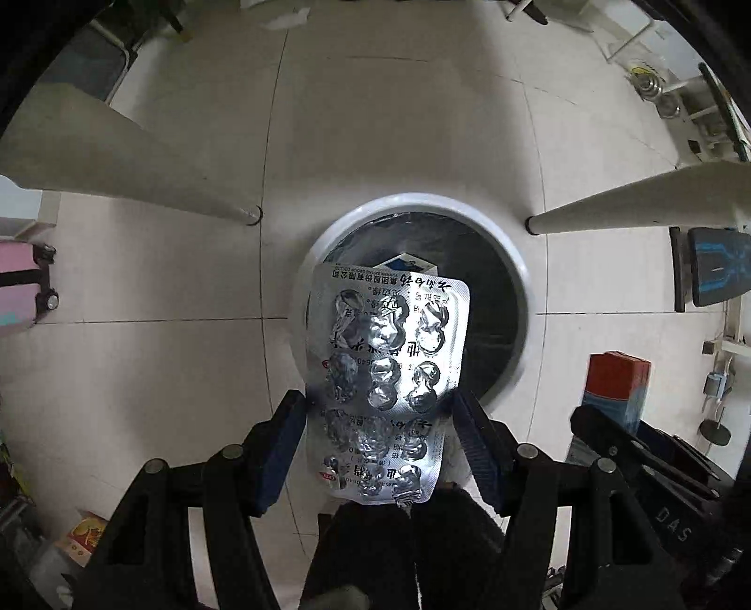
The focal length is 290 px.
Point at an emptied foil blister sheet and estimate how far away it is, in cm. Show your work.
Location: (387, 333)
Endpoints: (307, 377), (442, 394)
Span in pixels = √((442 − 307)² + (394 − 377)²) = 136 px
Real span ≈ 5.7 cm
Depth = focal length × real span ÷ span in pixels = 290 × 5.7 ÷ 136 = 12.2 cm
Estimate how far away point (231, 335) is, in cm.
51.4
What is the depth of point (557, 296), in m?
0.557
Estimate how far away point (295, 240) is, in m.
0.500
